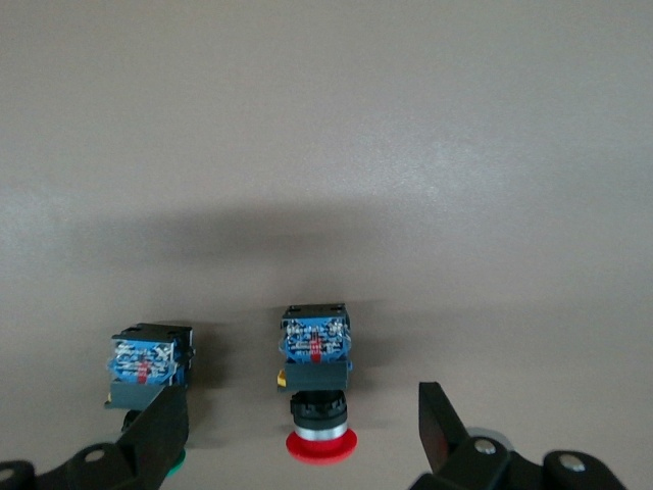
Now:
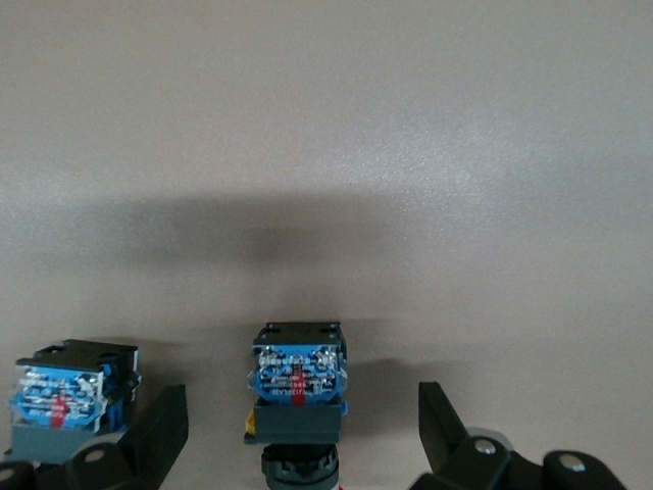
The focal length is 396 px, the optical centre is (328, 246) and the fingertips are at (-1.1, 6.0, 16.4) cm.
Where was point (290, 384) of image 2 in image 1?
[309, 347]
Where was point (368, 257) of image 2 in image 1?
[365, 254]
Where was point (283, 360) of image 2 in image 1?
[304, 330]
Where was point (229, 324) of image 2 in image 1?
[261, 306]
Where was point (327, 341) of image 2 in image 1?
[335, 315]
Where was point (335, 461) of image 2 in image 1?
[344, 404]
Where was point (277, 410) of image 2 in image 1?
[300, 366]
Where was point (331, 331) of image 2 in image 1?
[338, 309]
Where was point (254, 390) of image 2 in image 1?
[284, 352]
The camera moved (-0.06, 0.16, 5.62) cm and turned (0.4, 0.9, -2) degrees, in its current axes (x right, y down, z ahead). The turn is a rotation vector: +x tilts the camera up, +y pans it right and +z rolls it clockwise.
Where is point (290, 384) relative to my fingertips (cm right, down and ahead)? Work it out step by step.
Same point in image 1: (309, 347)
Lens distortion: small
Without the rotation = (309, 347) rotated by (-0.4, -0.9, 2) degrees = (299, 349)
Disparity in y = 349 - 384 = -35 px
Pixels from centre = 349 - 246 = 103 px
Depth = (focal length × move down - pixels from centre × move ahead) / disparity = (396 × 0.16 - 103 × 5.62) / (-35) = (63.36 - 578.86) / (-35) = -515.5 / (-35) = 14.7 cm
Right of the camera = (x - centre x) × depth / focal length = (290 - 328) × 14.7 / 396 = -1.4 cm
Down from the camera = (y - centre y) × depth / focal length = (384 - 246) × 14.7 / 396 = 5.1 cm
Offset = (right, down, depth) - fingertips = (-1.4, 5.1, 14.7) - (-1.1, 6.0, 16.4) = (-0.3, -0.9, -1.7) cm
Is that point where the fingertips would close? maybe
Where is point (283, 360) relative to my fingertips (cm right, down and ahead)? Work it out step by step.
Same point in image 1: (304, 330)
Lens distortion: small
Without the rotation = (304, 330) rotated by (-0.4, -0.9, 2) degrees = (295, 332)
Disparity in y = 332 - 360 = -28 px
Pixels from centre = 332 - 246 = 86 px
Depth = (focal length × move down - pixels from centre × move ahead) / disparity = (396 × 0.16 - 86 × 5.62) / (-28) = (63.36 - 483.32) / (-28) = -419.96 / (-28) = 15.0 cm
Right of the camera = (x - centre x) × depth / focal length = (283 - 328) × 15.0 / 396 = -1.7 cm
Down from the camera = (y - centre y) × depth / focal length = (360 - 246) × 15.0 / 396 = 4.3 cm
Offset = (right, down, depth) - fingertips = (-1.7, 4.3, 15.0) - (-1.1, 6.0, 16.4) = (-0.6, -1.7, -1.4) cm
Is that point where the fingertips would close? maybe
